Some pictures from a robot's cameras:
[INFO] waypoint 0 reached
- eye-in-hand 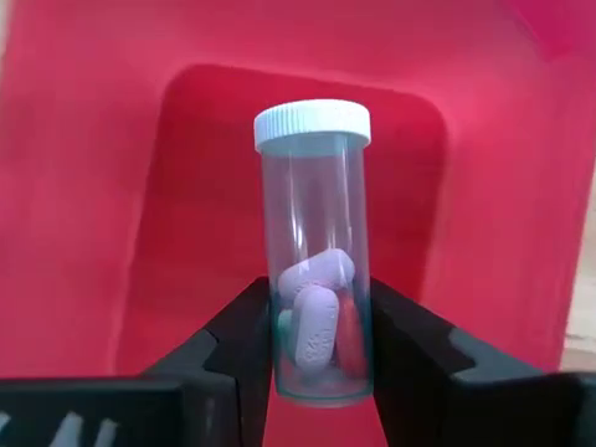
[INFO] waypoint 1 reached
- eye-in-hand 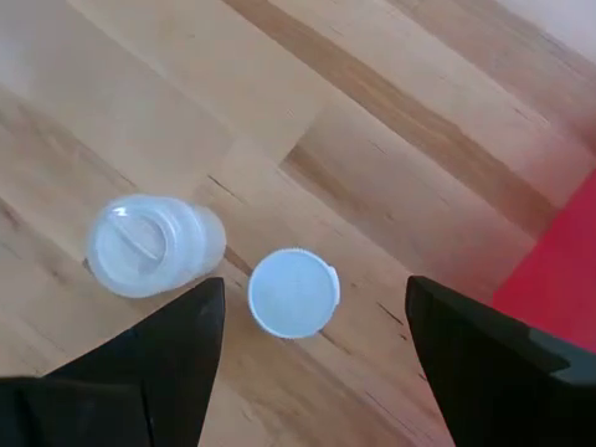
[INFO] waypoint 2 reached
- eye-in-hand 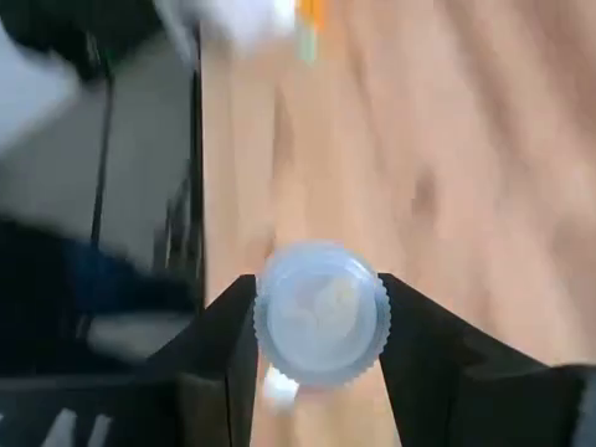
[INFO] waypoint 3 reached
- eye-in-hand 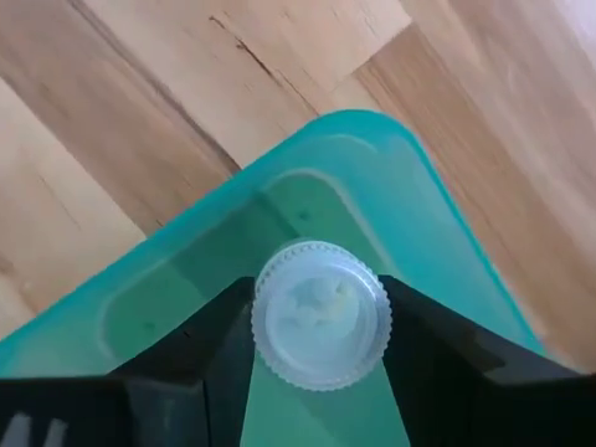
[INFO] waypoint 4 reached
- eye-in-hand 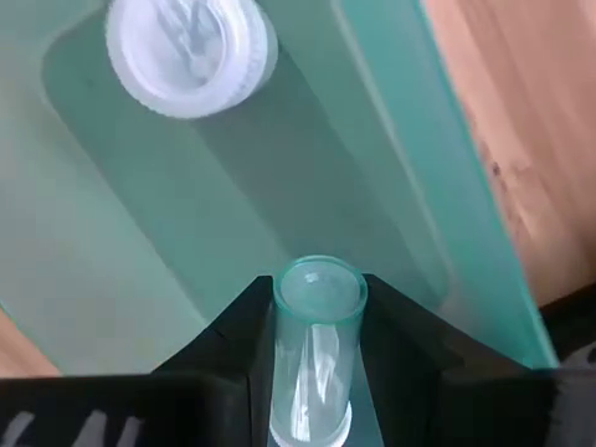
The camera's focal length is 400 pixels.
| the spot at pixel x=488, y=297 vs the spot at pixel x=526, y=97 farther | the spot at pixel x=488, y=297 |
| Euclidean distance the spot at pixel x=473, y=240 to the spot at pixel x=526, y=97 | 2.2 inches |
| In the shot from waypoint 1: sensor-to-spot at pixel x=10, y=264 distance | 7.0 inches |
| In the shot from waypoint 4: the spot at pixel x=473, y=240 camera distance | 6.5 inches |
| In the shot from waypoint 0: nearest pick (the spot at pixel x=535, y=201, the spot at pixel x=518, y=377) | the spot at pixel x=518, y=377 |
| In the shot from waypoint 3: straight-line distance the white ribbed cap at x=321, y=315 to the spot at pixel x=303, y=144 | 3.4 inches |
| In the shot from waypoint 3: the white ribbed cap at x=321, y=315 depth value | 3.4 inches |
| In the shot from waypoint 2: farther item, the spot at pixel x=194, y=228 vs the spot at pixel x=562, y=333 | the spot at pixel x=194, y=228 |
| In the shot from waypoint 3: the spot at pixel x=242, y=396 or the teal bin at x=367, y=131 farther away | the teal bin at x=367, y=131 |
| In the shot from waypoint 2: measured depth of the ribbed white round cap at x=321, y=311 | 3.5 inches |
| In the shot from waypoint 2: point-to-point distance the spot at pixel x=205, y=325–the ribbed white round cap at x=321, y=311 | 1.0 inches |
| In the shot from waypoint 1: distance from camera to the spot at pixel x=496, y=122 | 7.0 inches |
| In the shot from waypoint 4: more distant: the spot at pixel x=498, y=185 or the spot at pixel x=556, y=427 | the spot at pixel x=498, y=185 |
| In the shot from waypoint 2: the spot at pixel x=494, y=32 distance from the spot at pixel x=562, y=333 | 10.1 inches |
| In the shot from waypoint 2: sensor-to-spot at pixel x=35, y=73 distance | 99.6 inches |
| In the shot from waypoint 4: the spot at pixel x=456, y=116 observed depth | 5.9 inches |
